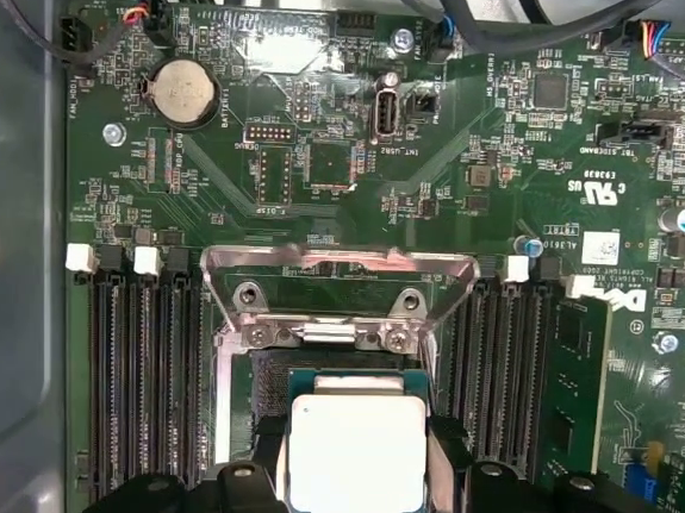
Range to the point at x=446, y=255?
~16.6 cm
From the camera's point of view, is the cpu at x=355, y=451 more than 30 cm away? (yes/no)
No
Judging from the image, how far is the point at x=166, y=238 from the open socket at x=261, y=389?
~6.2 cm
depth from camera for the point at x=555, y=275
~14.9 cm
